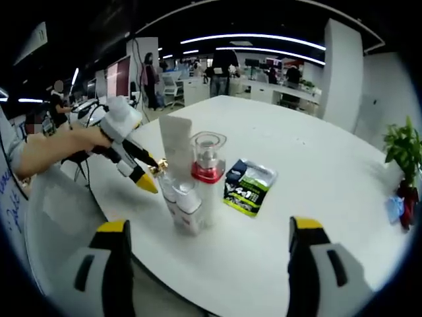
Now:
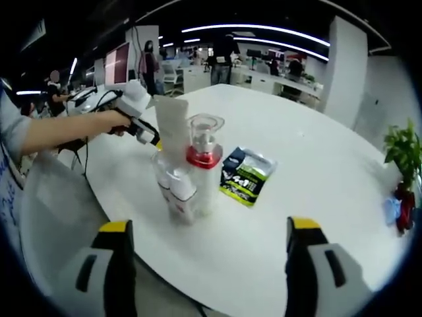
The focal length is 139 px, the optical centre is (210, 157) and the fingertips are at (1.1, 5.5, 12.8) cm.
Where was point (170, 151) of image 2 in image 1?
[175, 167]
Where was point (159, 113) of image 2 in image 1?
[163, 130]
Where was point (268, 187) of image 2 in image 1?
[270, 196]
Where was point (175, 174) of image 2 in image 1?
[181, 189]
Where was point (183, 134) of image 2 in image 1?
[187, 150]
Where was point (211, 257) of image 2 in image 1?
[215, 266]
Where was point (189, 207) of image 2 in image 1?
[194, 219]
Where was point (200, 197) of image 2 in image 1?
[204, 210]
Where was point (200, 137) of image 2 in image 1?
[203, 154]
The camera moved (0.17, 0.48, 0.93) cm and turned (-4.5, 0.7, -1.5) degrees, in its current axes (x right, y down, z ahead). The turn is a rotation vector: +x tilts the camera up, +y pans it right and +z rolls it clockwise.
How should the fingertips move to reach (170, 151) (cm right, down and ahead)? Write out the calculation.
Same point in image 1: (175, 167)
Lens distortion: small
Without the rotation = (175, 167) rotated by (4.5, -0.7, 1.5) degrees = (173, 155)
Parallax in y = 155 - 151 = 4 px, too small to triangulate
Estimated depth ~ 17.8 cm
Right of the camera = (x - centre x) * depth / focal length = (170 - 210) * 17.8 / 139 = -5.1 cm
Down from the camera = (y - centre y) * depth / focal length = (151 - 157) * 17.8 / 139 = -0.8 cm
From the fingertips = (right, down, depth) - fingertips = (-5.1, -0.8, 17.8) - (1.1, 5.5, 12.8) = (-6.2, -6.3, 5.0) cm
Would closing now pinch that exact spot? no
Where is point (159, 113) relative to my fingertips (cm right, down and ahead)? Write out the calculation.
Same point in image 1: (163, 130)
Lens distortion: small
Without the rotation = (163, 130) rotated by (4.5, -0.7, 1.5) degrees = (161, 117)
Parallax in y = 117 - 113 = 4 px, too small to triangulate
Estimated depth ~ 16.2 cm
Right of the camera ~ -6.4 cm
Down from the camera ~ -5.6 cm
From the fingertips = (right, down, depth) - fingertips = (-6.4, -5.6, 16.2) - (1.1, 5.5, 12.8) = (-7.5, -11.1, 3.4) cm
Would closing now pinch that exact spot? no
